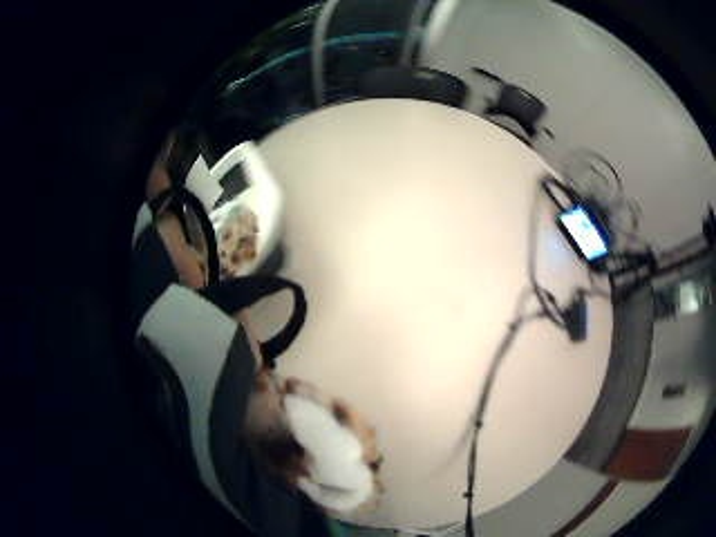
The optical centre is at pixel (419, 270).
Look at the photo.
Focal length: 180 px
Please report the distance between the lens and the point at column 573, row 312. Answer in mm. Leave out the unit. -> 261
